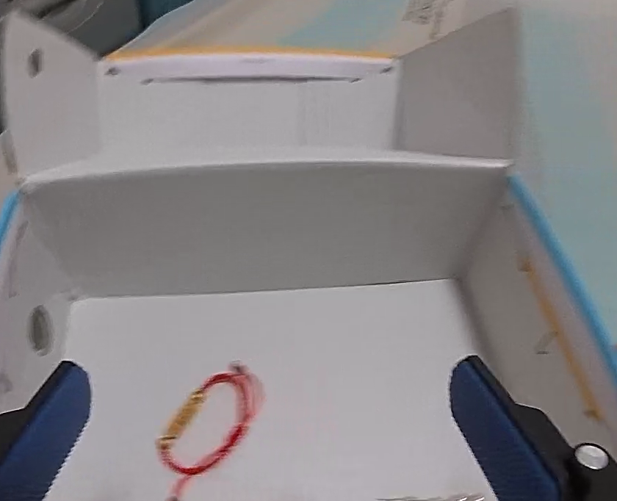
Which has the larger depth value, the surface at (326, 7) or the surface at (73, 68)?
The surface at (326, 7), it's more distant.
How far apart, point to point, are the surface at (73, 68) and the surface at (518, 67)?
Best guess: 0.373 m.
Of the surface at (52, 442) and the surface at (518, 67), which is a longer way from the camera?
The surface at (518, 67).
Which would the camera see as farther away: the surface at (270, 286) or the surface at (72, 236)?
The surface at (270, 286) is the farther one.
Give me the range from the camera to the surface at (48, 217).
I'd estimate 0.262 m.
